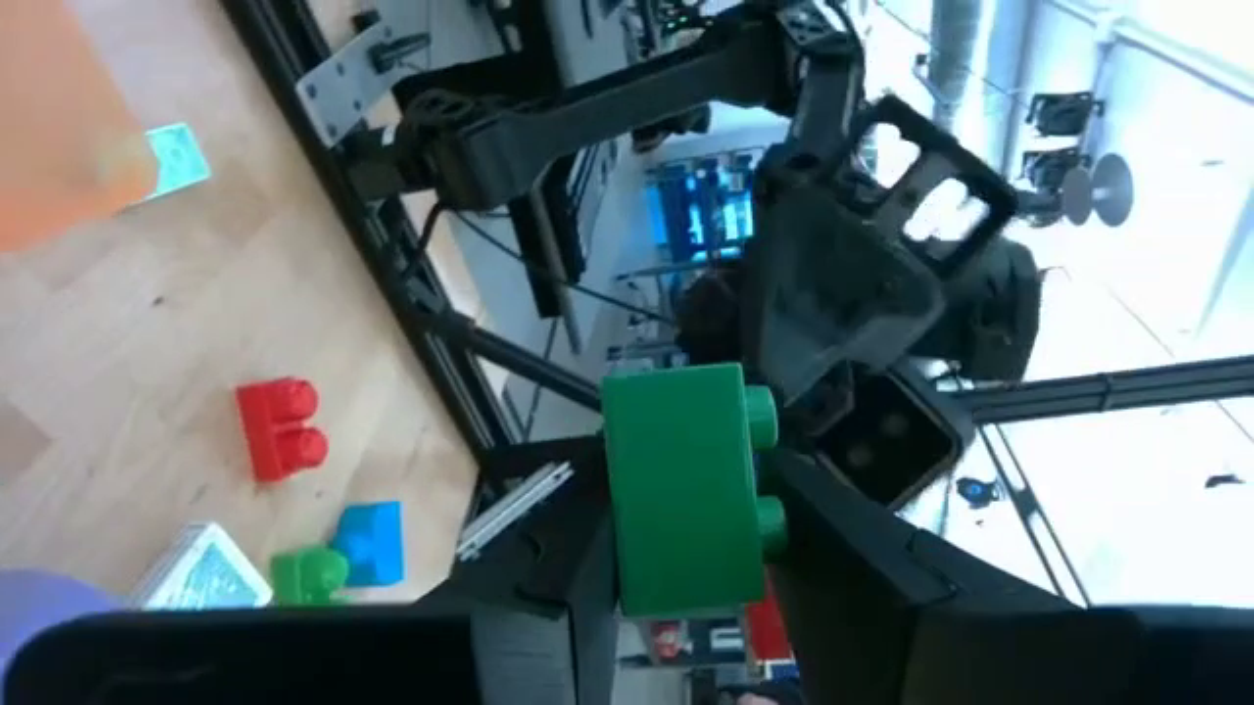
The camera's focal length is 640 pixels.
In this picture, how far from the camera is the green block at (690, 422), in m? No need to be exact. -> In this image, the depth of the green block at (690, 422) is roughly 0.09 metres.
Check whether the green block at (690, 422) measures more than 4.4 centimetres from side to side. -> nope
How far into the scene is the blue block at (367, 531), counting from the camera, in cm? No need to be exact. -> From the lens, the blue block at (367, 531) is about 47 centimetres away.
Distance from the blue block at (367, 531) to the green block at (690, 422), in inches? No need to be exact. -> The straight-line distance between the green block at (690, 422) and the blue block at (367, 531) is 18 inches.
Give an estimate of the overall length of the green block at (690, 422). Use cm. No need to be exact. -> Tip to tip, the green block at (690, 422) measures about 3 centimetres.
